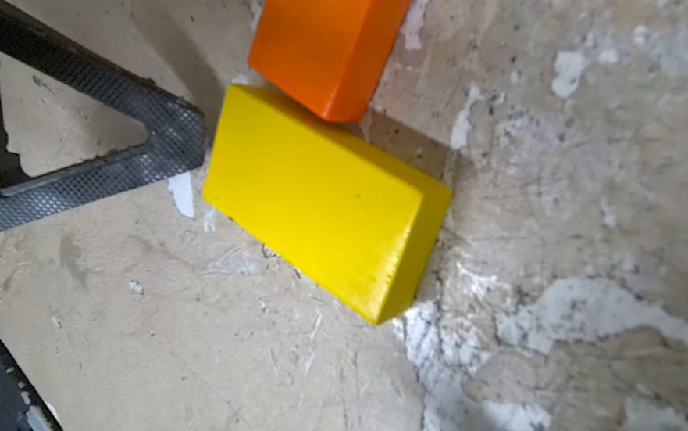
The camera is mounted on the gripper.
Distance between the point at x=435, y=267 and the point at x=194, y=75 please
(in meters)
Approx. 0.094 meters

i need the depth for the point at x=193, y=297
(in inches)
Approx. 6.8 inches

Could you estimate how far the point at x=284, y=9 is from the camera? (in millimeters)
Approx. 121 millimeters

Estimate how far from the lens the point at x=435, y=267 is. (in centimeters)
Approx. 11.9 centimeters

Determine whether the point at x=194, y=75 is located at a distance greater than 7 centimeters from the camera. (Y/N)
Y

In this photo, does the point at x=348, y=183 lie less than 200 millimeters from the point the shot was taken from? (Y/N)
Y

